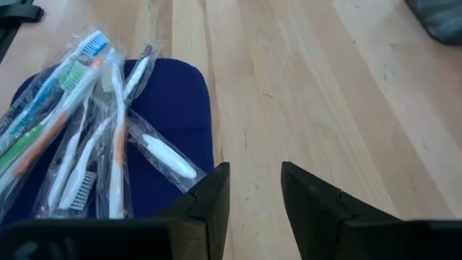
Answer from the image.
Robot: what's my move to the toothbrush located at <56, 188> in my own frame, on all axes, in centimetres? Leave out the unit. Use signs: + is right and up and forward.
[-14, -5, 5]
